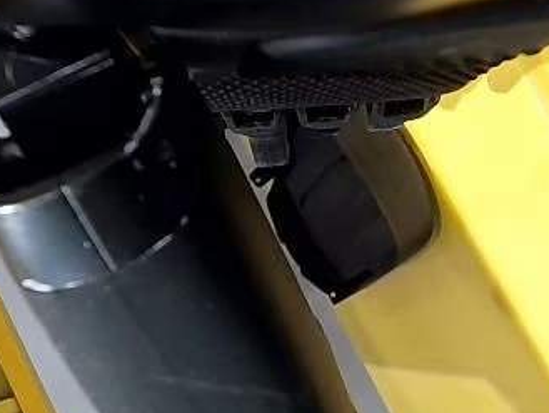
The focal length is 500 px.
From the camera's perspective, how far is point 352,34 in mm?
55

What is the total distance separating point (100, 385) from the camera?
0.222ft

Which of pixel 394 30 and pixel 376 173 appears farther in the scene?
pixel 376 173

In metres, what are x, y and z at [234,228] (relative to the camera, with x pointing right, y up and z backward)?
(-0.005, -0.003, -0.065)

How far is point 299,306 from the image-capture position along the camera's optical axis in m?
0.08

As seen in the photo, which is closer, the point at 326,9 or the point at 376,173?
the point at 326,9

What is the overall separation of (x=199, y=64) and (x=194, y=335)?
0.03 meters

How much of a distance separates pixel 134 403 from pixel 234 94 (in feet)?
0.15

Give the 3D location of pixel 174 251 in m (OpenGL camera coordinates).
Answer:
(-0.012, -0.006, -0.061)

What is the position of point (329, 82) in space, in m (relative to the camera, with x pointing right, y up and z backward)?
(0.007, 0.016, -0.068)

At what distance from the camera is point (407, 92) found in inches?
2.94

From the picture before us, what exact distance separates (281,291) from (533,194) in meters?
0.22

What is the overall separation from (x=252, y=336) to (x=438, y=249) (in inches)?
12.37

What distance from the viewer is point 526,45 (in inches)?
2.48

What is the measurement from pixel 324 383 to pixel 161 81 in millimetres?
50

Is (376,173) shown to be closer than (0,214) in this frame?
No

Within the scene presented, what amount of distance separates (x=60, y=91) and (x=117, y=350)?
0.107 ft

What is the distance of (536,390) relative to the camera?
1.052 ft

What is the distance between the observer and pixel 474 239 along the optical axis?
0.31 meters

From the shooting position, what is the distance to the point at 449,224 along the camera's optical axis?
0.33m

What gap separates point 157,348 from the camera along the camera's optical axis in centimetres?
6.5
